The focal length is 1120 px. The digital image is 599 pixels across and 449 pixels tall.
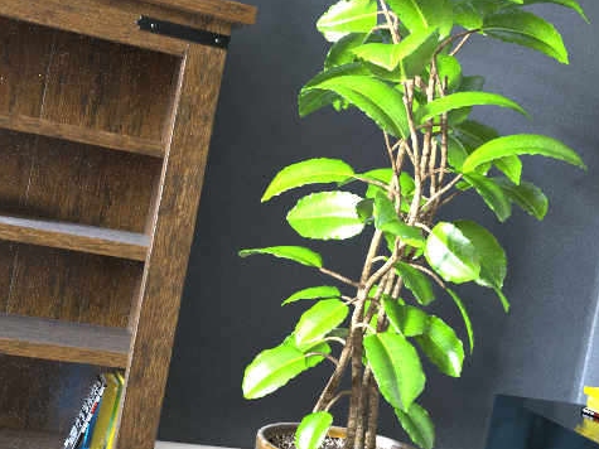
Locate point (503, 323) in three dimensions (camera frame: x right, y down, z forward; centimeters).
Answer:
(60, 29, 324)

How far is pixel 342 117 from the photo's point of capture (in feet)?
9.91

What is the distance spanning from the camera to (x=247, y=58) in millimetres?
2921

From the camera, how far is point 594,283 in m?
3.32

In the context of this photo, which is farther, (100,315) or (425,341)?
(100,315)

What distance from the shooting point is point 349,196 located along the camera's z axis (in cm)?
249

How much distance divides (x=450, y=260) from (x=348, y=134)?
990 mm

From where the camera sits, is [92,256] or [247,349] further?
[247,349]

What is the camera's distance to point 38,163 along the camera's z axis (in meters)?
2.74

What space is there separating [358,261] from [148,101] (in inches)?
28.6

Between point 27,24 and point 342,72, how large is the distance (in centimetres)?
86

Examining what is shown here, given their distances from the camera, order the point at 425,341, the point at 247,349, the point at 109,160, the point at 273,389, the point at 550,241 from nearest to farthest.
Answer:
the point at 273,389
the point at 425,341
the point at 109,160
the point at 247,349
the point at 550,241

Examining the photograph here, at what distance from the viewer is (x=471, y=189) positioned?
316cm

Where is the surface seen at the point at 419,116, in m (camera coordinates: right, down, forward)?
(0.23, -0.21, 2.15)

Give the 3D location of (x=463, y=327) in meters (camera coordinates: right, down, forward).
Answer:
(0.47, 0.30, 3.20)

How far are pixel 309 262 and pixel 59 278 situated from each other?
0.92 meters

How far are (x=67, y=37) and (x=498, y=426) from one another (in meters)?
1.42

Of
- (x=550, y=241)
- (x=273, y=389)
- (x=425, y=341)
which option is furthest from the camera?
(x=550, y=241)

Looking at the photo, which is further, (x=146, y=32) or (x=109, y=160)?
(x=109, y=160)

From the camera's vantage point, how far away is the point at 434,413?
10.5ft

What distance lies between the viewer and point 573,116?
3.24 m

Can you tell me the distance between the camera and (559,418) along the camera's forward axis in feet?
8.48

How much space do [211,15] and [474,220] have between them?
1.11 m
